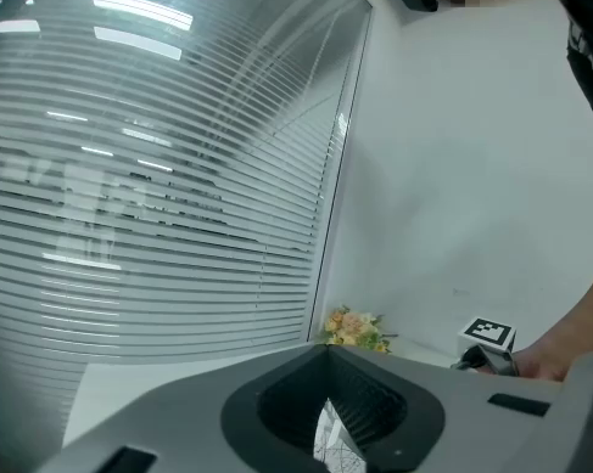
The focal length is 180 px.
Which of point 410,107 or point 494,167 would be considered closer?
point 494,167

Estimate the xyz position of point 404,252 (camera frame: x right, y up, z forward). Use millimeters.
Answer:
(325, -44, 490)

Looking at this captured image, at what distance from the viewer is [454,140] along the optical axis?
0.41 meters

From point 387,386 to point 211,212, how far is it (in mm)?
377

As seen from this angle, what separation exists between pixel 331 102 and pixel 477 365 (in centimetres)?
69.6

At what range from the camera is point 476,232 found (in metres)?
0.35

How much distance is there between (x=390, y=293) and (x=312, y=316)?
0.26 meters

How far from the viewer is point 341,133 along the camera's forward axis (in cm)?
53.3

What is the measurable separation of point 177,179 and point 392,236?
1.853 ft

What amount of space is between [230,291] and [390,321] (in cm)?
47.8

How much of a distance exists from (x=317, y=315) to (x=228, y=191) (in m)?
0.39

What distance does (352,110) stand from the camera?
544 mm

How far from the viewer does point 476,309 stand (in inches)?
12.86

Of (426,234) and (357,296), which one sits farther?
(357,296)

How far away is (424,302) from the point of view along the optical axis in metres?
0.43

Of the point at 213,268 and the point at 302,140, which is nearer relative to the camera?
the point at 213,268

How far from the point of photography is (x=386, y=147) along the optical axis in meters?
0.55

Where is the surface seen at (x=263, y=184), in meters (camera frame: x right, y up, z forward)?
(-0.075, 0.117, 0.412)

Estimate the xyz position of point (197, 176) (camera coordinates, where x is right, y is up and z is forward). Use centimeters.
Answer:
(-18.8, 11.4, 33.5)

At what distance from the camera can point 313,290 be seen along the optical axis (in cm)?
49.5

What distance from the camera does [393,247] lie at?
51.5 centimetres
